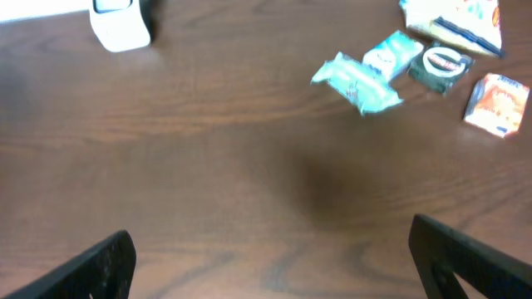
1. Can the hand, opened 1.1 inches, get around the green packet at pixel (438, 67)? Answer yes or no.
no
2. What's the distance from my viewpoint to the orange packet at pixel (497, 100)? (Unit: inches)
13 inches
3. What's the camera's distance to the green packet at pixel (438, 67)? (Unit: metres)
0.38 metres
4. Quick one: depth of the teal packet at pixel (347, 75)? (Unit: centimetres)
37 centimetres
